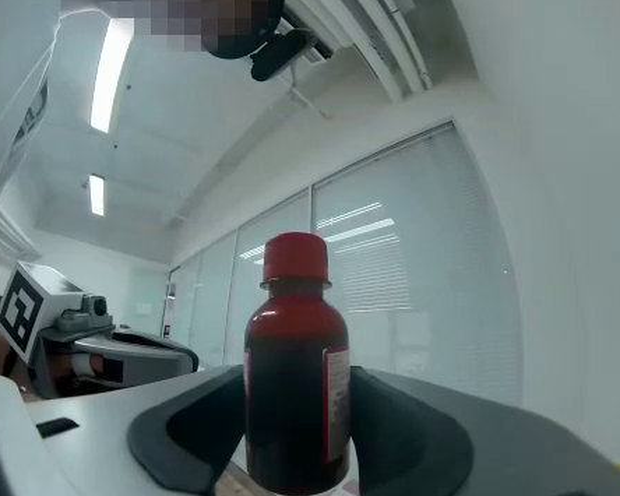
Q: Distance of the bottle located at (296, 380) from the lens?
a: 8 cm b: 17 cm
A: a
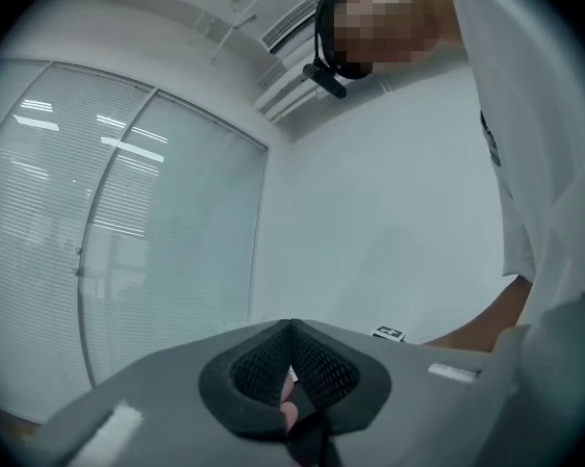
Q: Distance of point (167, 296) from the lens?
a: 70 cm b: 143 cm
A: a
